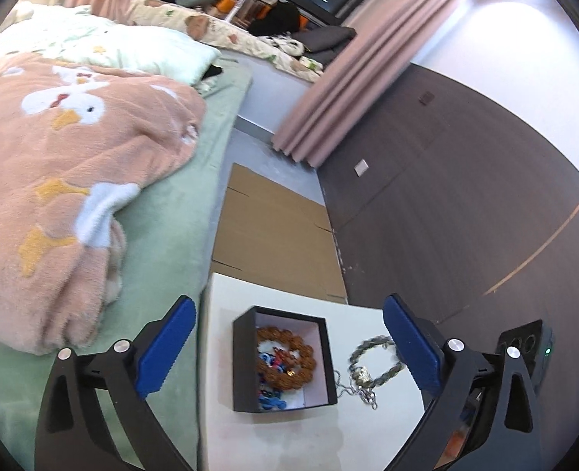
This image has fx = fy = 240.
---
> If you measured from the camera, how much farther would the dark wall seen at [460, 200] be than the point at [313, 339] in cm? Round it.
49
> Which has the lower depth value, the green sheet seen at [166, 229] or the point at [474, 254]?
green sheet seen at [166, 229]
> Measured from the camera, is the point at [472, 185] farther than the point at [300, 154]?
no
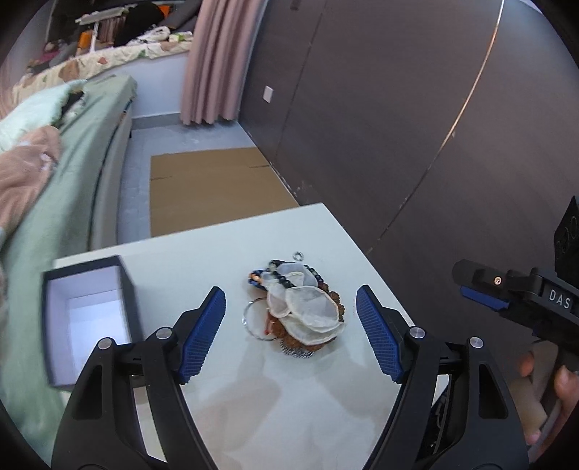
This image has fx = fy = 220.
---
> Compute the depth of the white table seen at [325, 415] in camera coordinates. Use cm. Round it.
17
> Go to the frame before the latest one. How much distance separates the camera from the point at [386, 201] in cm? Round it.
115
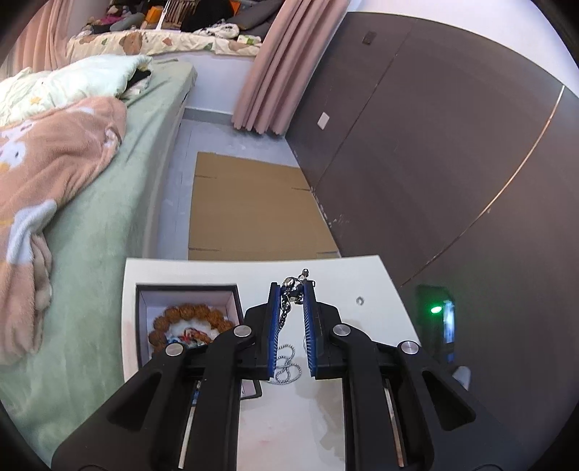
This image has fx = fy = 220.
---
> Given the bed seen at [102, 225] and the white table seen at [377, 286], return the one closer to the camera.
bed
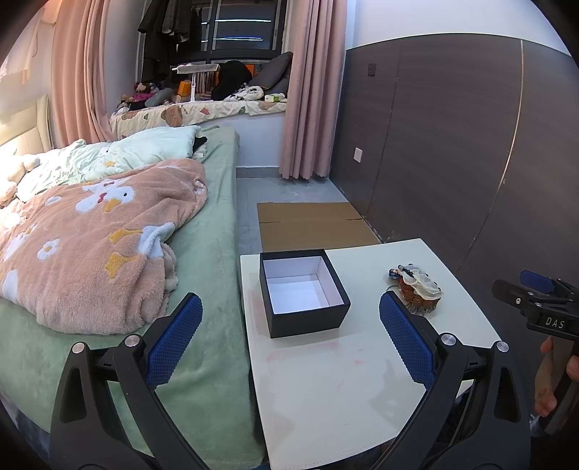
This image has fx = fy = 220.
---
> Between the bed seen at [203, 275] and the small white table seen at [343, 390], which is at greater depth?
bed
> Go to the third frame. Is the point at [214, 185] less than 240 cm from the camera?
yes
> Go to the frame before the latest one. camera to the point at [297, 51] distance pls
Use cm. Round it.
108
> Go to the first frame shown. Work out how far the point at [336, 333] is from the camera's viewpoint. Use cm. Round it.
37
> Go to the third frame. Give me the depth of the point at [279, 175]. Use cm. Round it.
134
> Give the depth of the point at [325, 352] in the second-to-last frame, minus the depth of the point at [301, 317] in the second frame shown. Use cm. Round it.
-12
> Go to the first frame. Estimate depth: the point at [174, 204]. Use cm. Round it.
34
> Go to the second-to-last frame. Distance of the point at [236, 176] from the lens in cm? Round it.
118
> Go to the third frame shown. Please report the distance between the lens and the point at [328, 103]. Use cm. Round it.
120
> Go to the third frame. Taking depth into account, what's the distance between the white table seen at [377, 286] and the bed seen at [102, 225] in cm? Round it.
47
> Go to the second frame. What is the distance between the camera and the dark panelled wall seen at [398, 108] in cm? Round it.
55
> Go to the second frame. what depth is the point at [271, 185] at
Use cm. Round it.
116
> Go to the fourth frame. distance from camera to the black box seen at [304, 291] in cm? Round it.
36
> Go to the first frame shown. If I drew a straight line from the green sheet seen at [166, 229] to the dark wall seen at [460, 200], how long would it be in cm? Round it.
101
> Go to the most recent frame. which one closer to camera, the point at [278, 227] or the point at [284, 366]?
point at [284, 366]
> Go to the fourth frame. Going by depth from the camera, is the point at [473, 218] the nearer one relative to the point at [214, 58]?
yes
